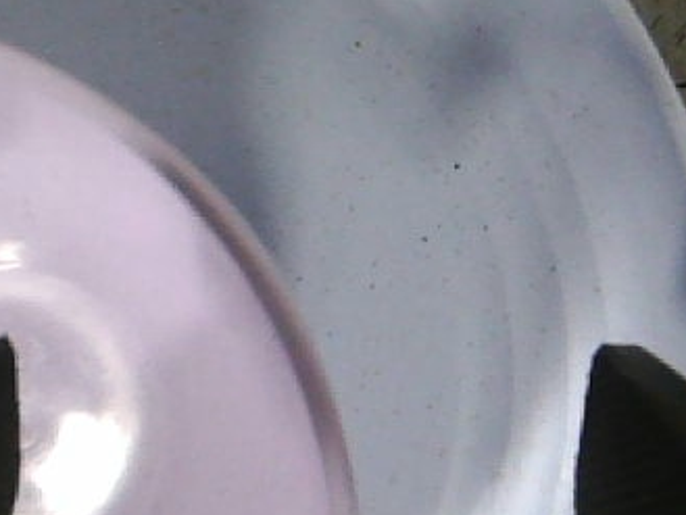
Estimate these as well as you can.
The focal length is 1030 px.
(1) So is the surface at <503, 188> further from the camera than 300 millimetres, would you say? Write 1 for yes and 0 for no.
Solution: 0
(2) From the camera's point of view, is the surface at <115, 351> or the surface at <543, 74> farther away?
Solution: surface at <115, 351>
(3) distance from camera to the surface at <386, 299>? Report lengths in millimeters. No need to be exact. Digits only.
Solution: 170
